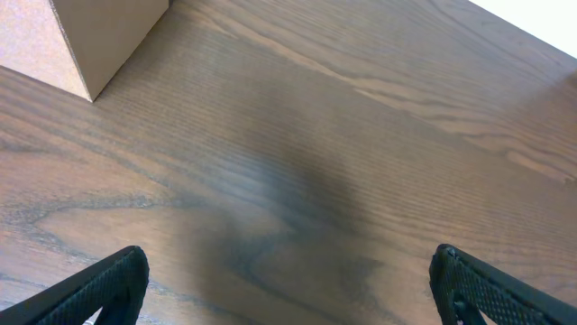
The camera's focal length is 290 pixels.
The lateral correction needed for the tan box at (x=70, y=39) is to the left.
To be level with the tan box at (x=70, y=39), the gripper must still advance 12 cm.
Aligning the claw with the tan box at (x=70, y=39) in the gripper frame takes 13 cm to the left and 7 cm up.
